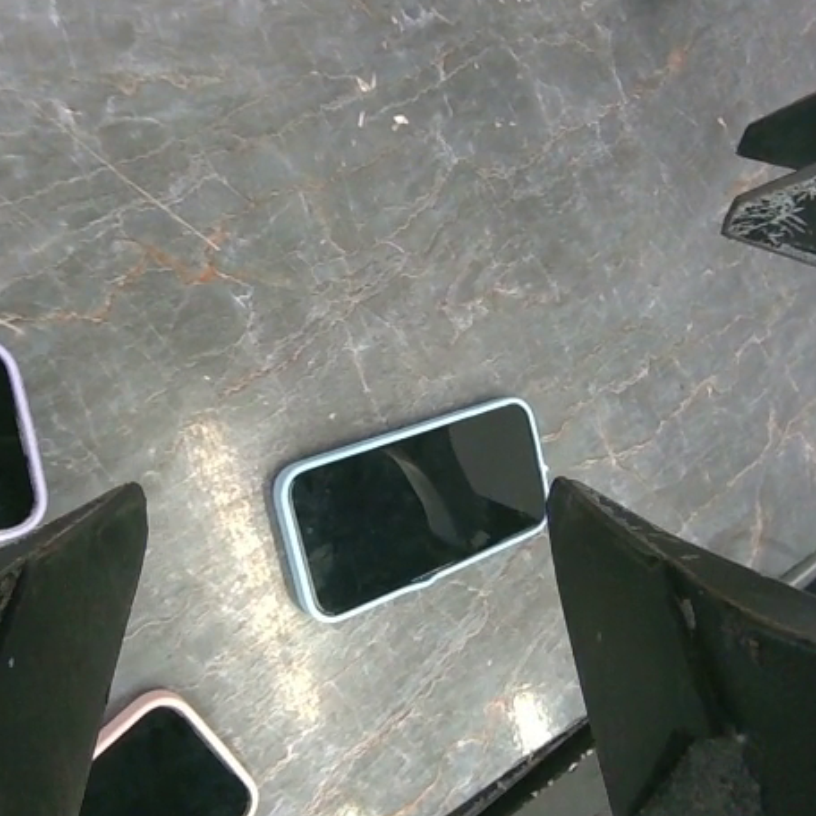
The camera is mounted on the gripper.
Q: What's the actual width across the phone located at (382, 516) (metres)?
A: roughly 0.076 metres
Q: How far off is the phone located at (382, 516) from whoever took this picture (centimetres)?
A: Estimated at 33.4 centimetres.
